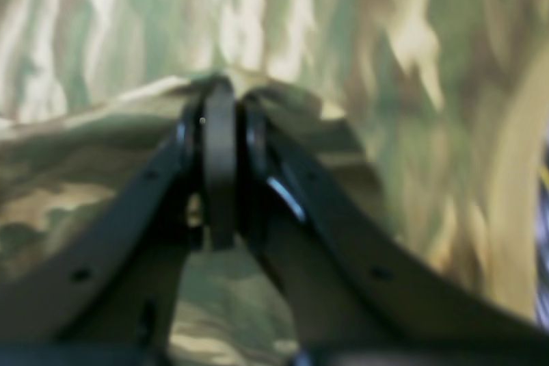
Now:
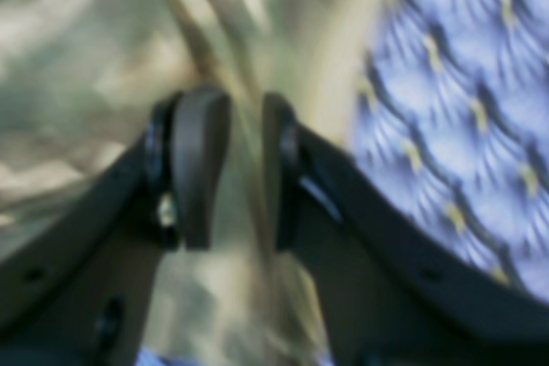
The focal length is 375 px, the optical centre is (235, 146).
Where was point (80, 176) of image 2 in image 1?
hidden
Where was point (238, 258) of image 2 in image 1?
hidden
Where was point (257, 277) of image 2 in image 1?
hidden
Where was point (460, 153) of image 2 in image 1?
out of view
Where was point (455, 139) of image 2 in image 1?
out of view
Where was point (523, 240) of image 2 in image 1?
out of view
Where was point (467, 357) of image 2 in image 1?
on the gripper
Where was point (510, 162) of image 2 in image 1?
out of view
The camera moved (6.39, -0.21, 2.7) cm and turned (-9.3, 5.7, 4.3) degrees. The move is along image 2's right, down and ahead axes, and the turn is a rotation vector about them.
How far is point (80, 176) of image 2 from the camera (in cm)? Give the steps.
Same point in image 1: hidden, so can't triangulate
Depth by eye ≈ 16.8 cm
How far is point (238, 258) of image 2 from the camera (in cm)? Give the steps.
Same point in image 1: hidden, so can't triangulate
Depth by eye ≈ 15.5 cm
